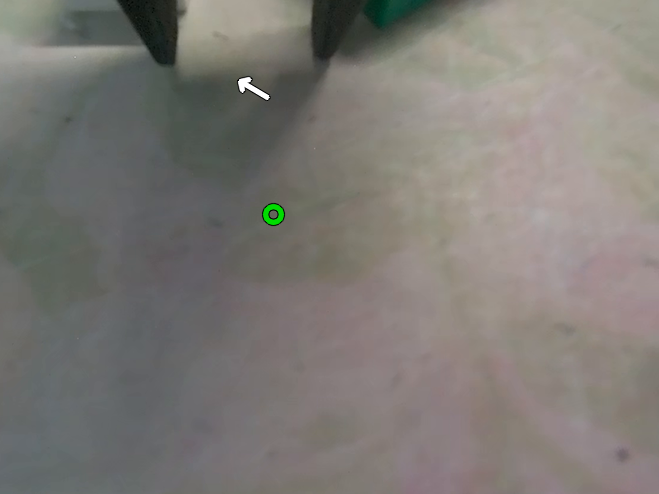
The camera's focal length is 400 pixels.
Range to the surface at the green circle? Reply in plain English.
It's 8.1cm away.
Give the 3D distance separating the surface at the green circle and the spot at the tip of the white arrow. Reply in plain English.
approx 3.4cm
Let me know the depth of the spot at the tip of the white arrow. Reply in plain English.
That's 9.4cm.
